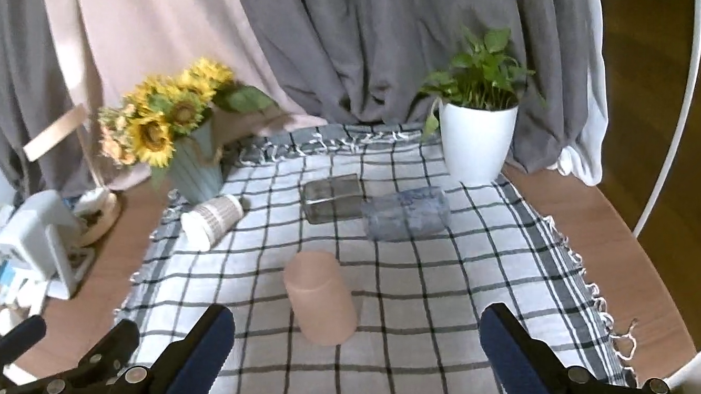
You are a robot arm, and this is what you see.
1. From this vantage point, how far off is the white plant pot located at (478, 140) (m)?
Looks like 0.493 m.
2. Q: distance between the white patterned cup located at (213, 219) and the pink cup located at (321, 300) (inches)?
approx 11.0 in
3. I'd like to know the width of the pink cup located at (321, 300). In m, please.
Maybe 0.063 m.
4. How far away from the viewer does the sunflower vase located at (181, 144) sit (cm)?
About 51.1 cm.
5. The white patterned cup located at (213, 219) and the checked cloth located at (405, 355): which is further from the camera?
It's the white patterned cup.
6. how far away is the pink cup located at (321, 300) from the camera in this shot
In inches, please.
Maybe 12.3 in.
